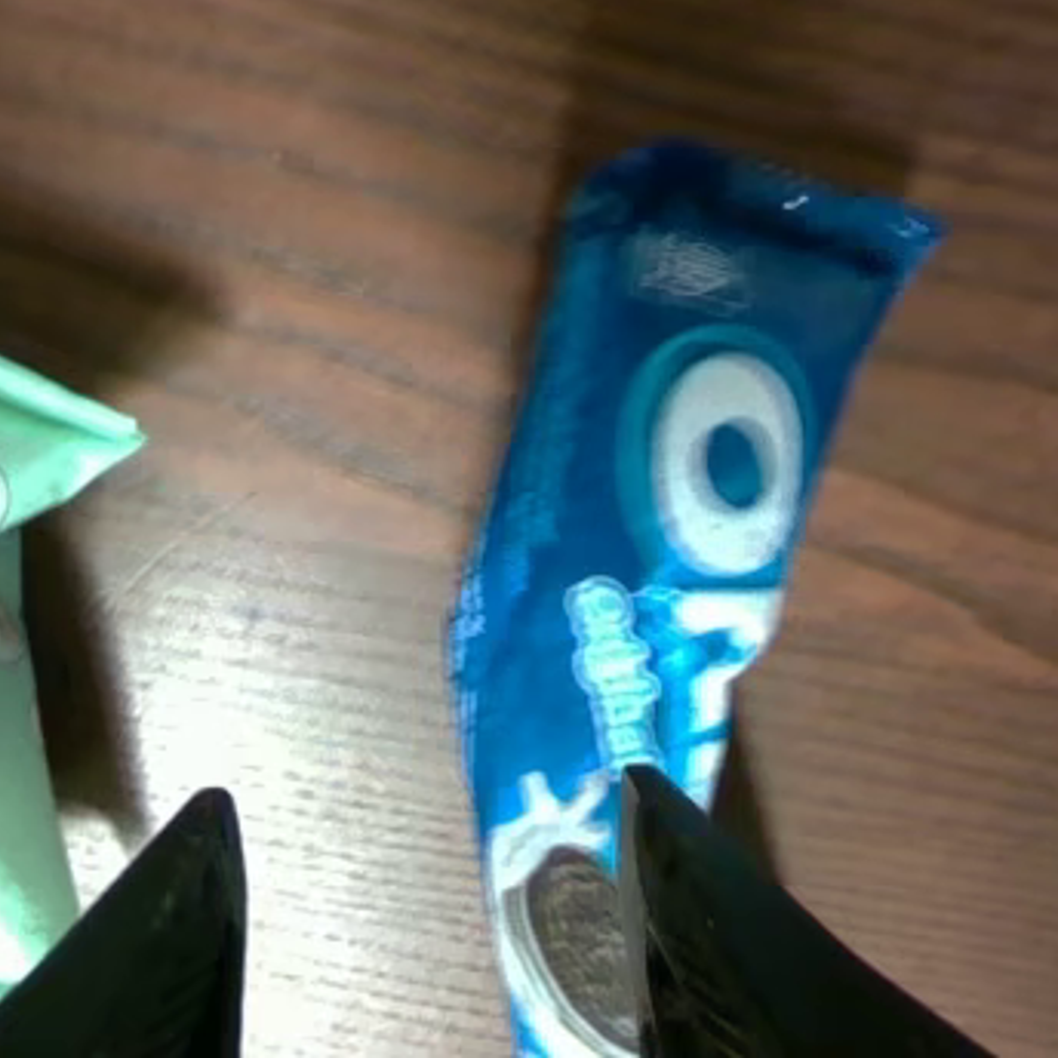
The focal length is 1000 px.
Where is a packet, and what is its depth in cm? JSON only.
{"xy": [736, 269], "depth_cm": 13.7}
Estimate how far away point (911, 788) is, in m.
0.195
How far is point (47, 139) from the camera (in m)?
0.168
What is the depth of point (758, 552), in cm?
13.7
